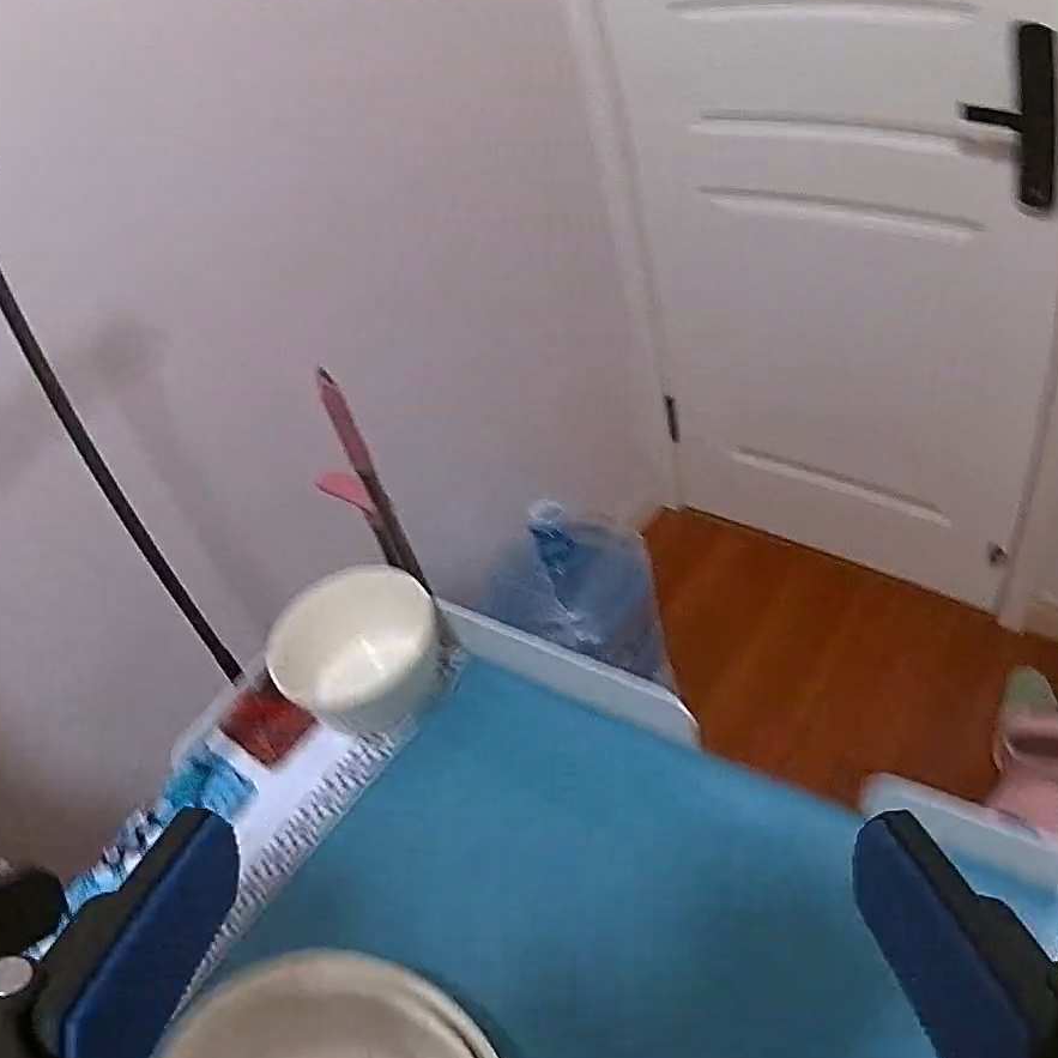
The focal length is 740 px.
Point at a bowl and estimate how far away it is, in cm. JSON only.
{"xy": [355, 648], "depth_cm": 47.8}
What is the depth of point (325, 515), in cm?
96.5
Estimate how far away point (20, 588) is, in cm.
66.7
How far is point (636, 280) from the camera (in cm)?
125.0
